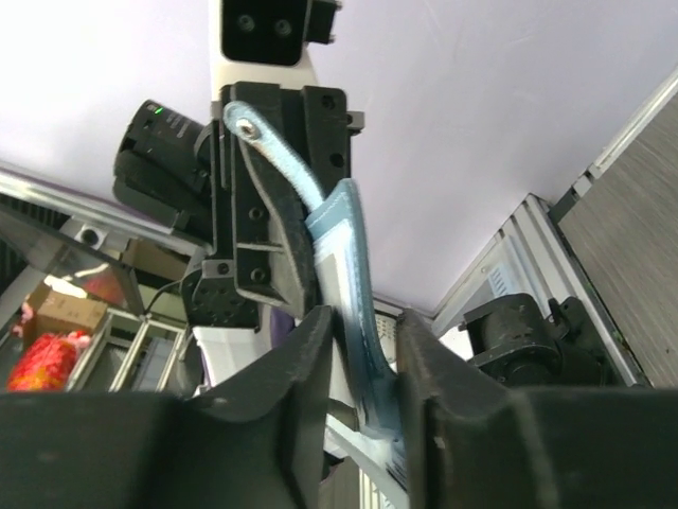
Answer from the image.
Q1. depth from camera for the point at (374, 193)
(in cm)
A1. About 68.6 centimeters.

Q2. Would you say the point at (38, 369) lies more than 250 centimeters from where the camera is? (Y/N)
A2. Y.

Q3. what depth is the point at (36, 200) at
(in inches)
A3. It's about 26.9 inches away.

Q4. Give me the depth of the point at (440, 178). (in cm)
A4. Roughly 66.7 centimeters from the viewpoint.

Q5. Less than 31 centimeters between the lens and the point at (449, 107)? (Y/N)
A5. N.

